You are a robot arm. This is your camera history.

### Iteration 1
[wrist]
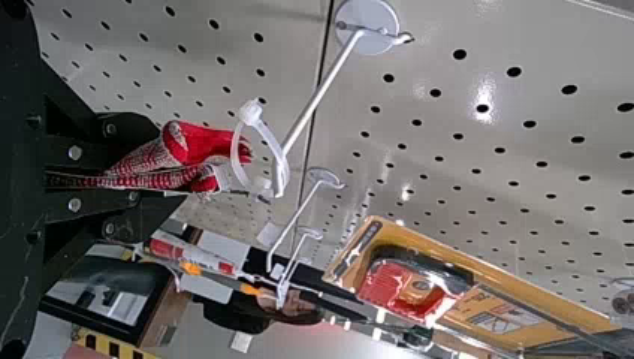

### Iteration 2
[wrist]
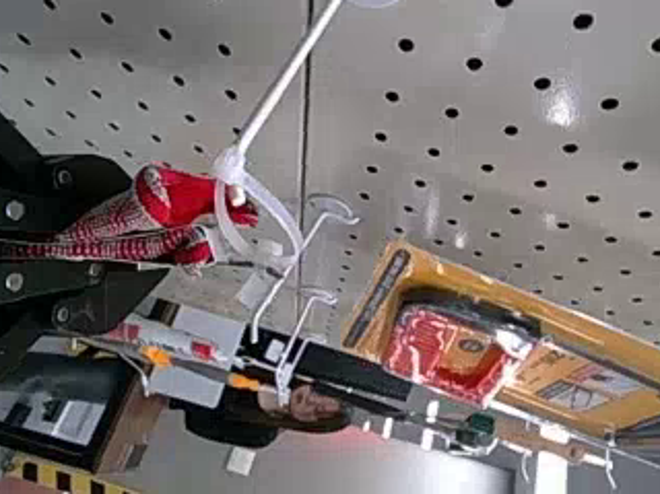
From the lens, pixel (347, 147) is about 24.8 centimeters away.
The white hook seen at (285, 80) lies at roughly 13.8 centimeters from the camera.

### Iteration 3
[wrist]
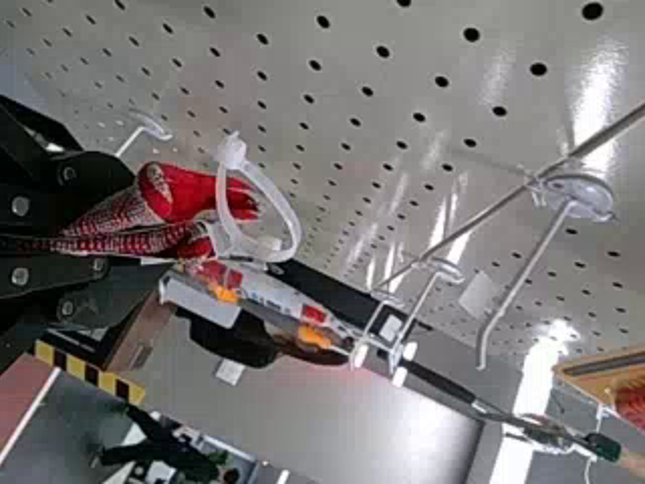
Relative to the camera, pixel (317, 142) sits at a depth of 28.4 centimeters.
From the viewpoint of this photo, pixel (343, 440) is 254.7 centimeters away.
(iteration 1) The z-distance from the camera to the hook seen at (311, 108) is 14.8 centimeters.
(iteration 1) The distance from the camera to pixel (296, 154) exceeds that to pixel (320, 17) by 12.5 centimeters.
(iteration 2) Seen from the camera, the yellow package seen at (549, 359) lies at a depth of 24.4 centimeters.
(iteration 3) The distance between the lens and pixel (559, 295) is 32.2 centimeters.
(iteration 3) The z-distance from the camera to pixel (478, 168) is 23.2 centimeters.
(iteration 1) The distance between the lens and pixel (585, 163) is 20.2 centimeters.
